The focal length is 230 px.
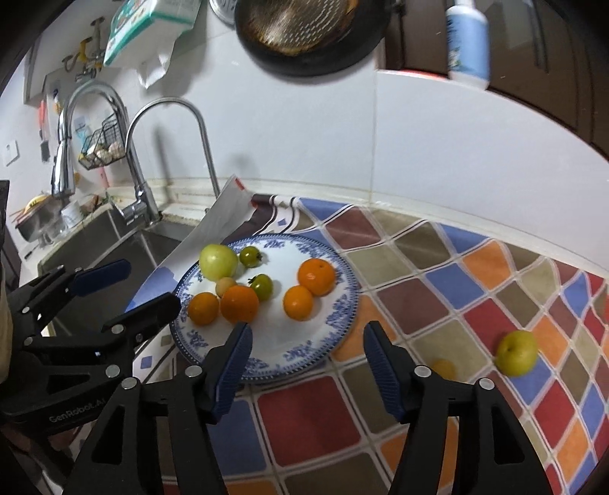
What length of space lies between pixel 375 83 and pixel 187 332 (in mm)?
378

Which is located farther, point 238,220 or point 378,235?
point 238,220

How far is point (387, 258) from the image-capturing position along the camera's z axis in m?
0.31

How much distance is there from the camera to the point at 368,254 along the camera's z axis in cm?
31.8

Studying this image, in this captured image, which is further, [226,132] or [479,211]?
[226,132]

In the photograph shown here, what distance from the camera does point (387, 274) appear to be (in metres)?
0.29

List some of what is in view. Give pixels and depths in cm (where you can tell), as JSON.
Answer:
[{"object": "small yellow fruit", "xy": [443, 369], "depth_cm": 16.3}, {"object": "green apple", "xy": [217, 260], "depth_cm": 26.3}, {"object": "yellow-green fruit", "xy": [516, 352]}, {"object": "blue-patterned plate", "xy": [343, 305], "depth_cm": 24.1}, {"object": "colourful tiled mat", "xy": [419, 296], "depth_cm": 25.5}]

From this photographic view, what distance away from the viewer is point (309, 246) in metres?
0.32

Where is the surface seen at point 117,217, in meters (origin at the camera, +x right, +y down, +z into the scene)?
(-0.614, -0.142, 0.567)

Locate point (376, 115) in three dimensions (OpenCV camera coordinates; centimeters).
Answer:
(9.3, -19.8, 26.4)

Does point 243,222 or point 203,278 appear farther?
point 243,222

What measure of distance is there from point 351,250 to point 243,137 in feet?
0.90

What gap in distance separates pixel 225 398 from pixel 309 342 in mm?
148

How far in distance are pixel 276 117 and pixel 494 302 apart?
16.42 inches

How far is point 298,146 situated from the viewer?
0.34 m

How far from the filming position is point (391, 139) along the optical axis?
27.7 cm

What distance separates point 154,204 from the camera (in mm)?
474

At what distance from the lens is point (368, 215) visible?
0.33 metres
